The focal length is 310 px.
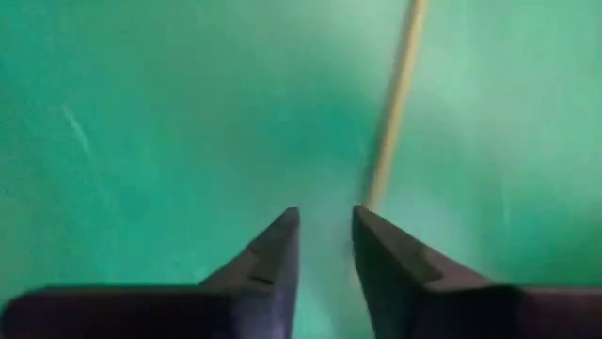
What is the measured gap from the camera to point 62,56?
142 millimetres

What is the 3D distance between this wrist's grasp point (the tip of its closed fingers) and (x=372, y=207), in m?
0.039

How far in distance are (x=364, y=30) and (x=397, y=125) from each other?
0.041 meters

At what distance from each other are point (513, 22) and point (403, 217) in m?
0.088

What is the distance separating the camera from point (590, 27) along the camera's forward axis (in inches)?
4.39

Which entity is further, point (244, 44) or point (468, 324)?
point (244, 44)

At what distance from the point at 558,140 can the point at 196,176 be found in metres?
0.160

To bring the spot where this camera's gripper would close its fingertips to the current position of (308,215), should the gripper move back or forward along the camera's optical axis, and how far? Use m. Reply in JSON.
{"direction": "forward", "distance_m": 0.037}

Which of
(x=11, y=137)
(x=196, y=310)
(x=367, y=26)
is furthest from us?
(x=11, y=137)

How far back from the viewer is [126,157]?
152 mm

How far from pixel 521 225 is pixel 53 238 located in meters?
0.245

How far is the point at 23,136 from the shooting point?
0.157 metres

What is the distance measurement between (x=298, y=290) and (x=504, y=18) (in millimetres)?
149

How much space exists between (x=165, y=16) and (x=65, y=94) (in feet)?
0.218

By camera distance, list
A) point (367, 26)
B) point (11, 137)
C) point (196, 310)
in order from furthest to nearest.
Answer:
1. point (11, 137)
2. point (367, 26)
3. point (196, 310)

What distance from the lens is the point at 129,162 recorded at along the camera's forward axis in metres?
0.152

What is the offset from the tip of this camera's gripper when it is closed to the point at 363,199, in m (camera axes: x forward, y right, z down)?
(0.032, 0.019, -0.005)

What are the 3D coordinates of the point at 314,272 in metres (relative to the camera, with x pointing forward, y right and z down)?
(0.152, 0.007, 0.052)

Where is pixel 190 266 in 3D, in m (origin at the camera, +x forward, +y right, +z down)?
(0.163, -0.059, 0.052)

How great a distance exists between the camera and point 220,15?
12.7cm

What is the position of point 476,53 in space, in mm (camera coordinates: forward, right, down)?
(117, 69, -45)

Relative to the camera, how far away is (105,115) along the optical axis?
14.7 cm

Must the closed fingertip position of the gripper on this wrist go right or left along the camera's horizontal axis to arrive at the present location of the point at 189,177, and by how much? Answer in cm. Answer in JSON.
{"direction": "left", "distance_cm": 6.5}

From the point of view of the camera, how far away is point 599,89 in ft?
0.376

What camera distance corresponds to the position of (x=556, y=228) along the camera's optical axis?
0.133m

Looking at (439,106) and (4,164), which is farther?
(4,164)

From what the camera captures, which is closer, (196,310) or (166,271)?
(196,310)
